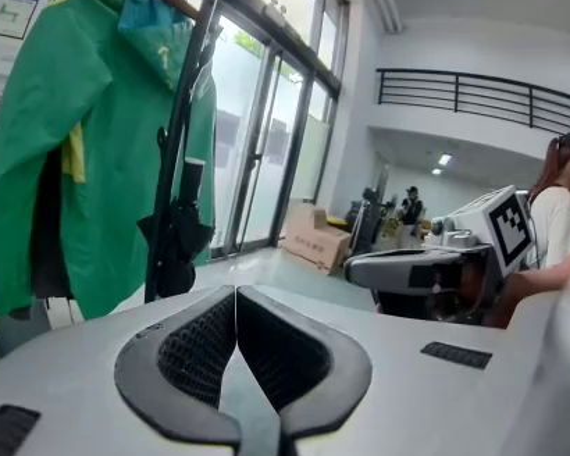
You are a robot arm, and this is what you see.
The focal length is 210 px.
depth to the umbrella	0.31 m.
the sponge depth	Not in view.
